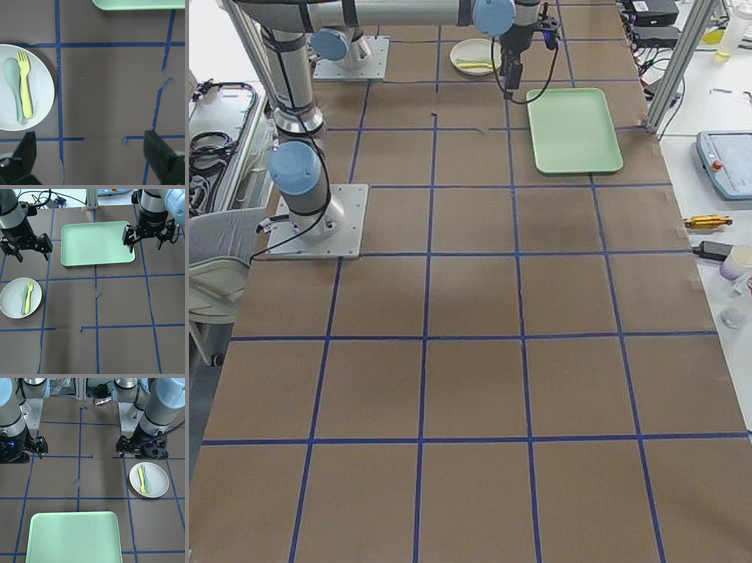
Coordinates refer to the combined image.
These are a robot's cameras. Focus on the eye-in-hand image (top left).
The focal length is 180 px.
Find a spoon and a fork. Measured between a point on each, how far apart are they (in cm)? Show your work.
Spoon: pixel (14, 87), depth ≈ 40.9 cm
Fork: pixel (25, 87), depth ≈ 40.9 cm
Difference across the image ≈ 2.6 cm
Depth difference = 40.9 - 40.9 = 0.0 cm
Total distance = √(difference across the image² + depth difference²) = √(2.6² + 0.0²) = 2.6 cm
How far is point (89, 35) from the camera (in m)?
0.384
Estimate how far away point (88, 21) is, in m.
0.375
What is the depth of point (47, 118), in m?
0.451
